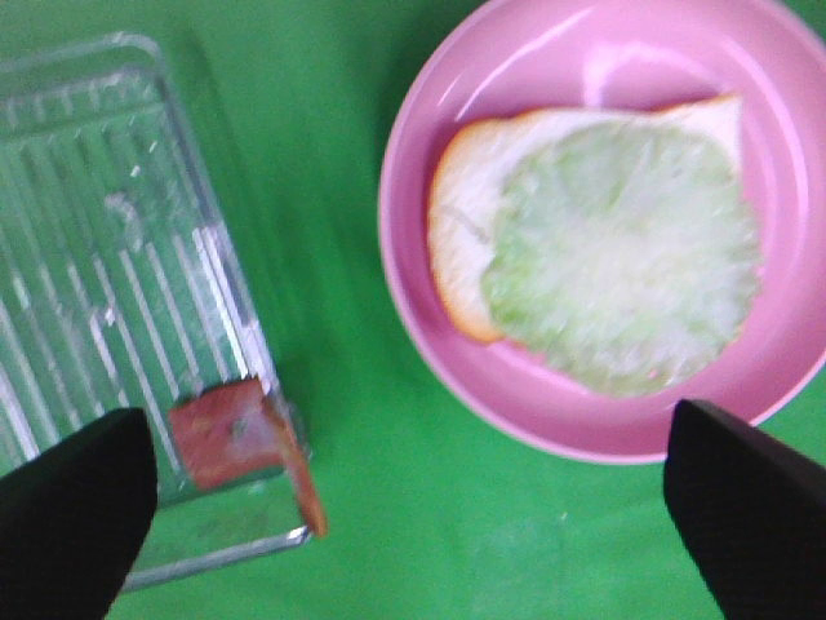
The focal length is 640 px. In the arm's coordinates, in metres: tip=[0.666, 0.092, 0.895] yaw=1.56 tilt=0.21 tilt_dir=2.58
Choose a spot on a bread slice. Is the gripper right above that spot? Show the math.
Bread slice: at (488, 147)
Spot straight below the gripper: (364, 287)
Gap right in the picture: about 0.046 m
Gap up in the picture: about 0.060 m
Picture right, in the arm's axes = (cos(yaw), sin(yaw)) = (cos(1.56), sin(1.56)) = (0.011, 1.000)
Picture up, in the arm's axes = (-sin(yaw), cos(yaw)) = (-1.000, 0.011)
Move = gap right * picture right + gap up * picture up = 0.046 * (0.011, 1.000) + 0.060 * (-1.000, 0.011) = (-0.059, 0.047) m
Target = tip + move = (0.666, 0.092) + (-0.059, 0.047) = (0.607, 0.139) m
Distance to move = sqrt((-0.059)^2 + 0.047^2) = 0.075 m
Lined up (within 0.02 m)? 0.075 >= 0.02, so no
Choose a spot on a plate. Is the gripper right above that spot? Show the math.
Plate: at (523, 54)
Spot straight below the gripper: (364, 287)
Gap right in the picture: about 0.062 m
Gap up in the picture: about 0.097 m
Picture right, in the arm's axes = (cos(yaw), sin(yaw)) = (cos(1.56), sin(1.56)) = (0.011, 1.000)
Picture up, in the arm's axes = (-sin(yaw), cos(yaw)) = (-1.000, 0.011)
Move = gap right * picture right + gap up * picture up = 0.062 * (0.011, 1.000) + 0.097 * (-1.000, 0.011) = (-0.096, 0.063) m
Target = tip + move = (0.666, 0.092) + (-0.096, 0.063) = (0.570, 0.155) m
Distance to move = sqrt((-0.096)^2 + 0.063^2) = 0.115 m
Lined up (within 0.02 m)? 0.115 >= 0.02, so no
